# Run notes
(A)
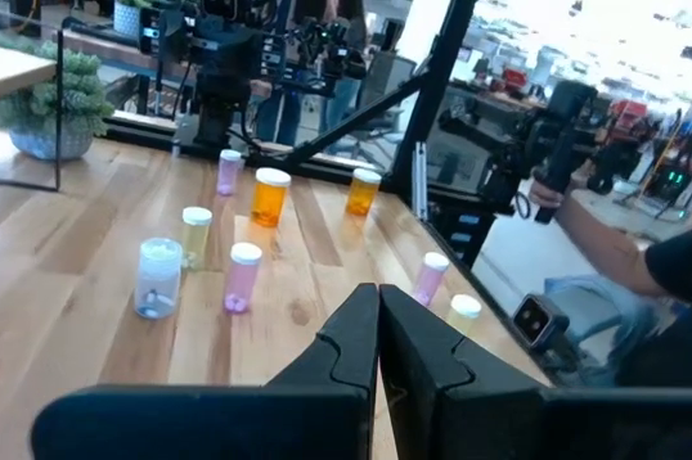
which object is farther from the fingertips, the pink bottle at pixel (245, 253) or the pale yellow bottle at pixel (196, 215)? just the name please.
pale yellow bottle
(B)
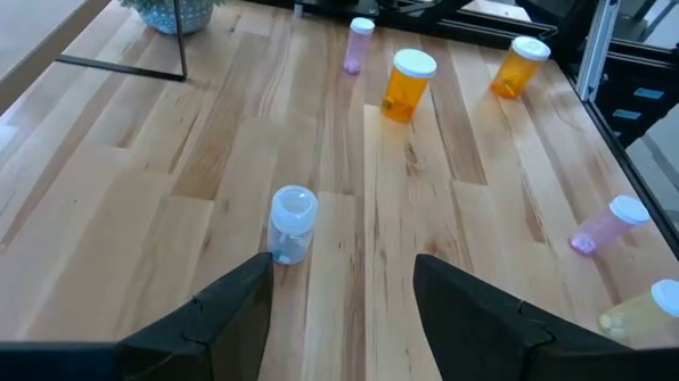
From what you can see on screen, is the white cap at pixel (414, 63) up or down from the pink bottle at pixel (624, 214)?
up
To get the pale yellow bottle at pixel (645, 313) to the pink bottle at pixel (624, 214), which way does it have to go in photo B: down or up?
up
